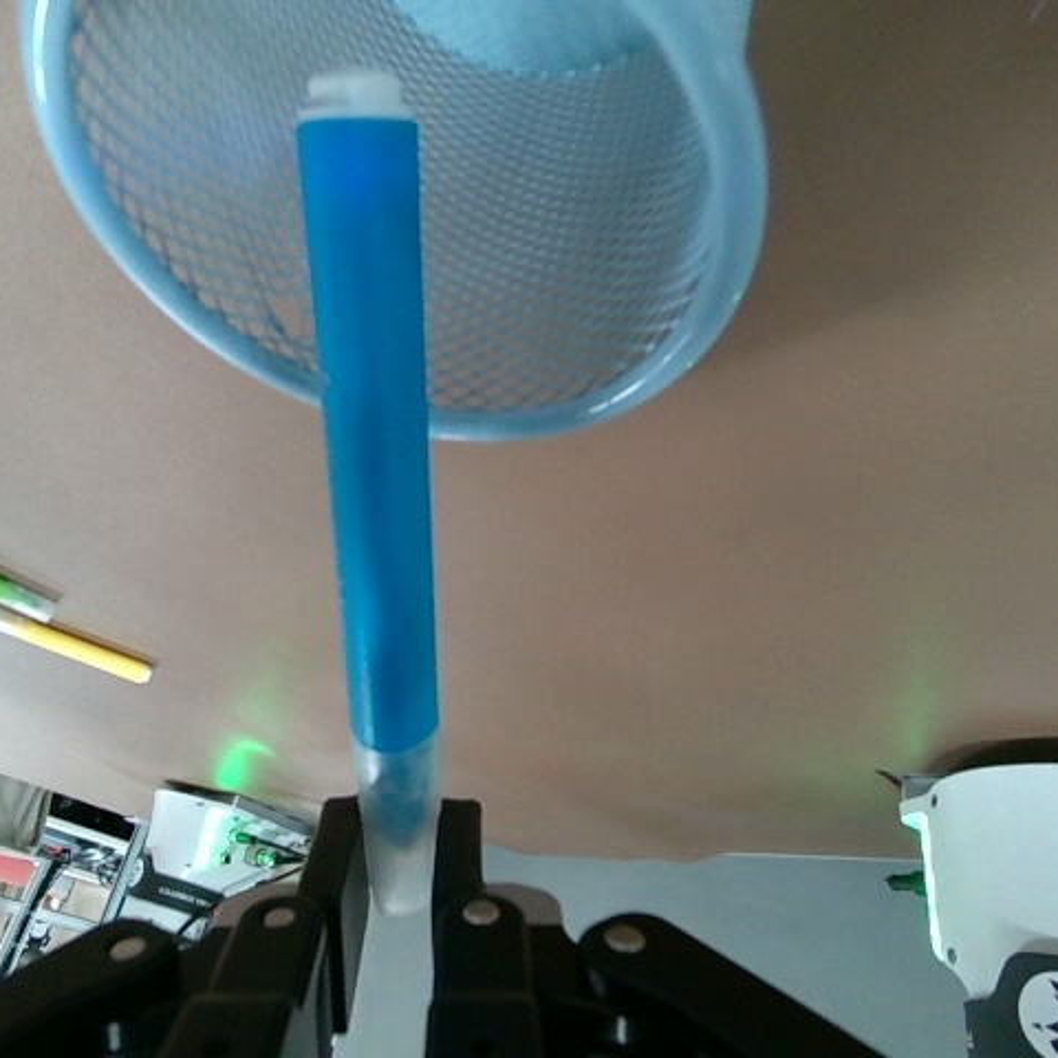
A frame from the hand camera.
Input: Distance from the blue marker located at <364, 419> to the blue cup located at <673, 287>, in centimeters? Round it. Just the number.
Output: 5
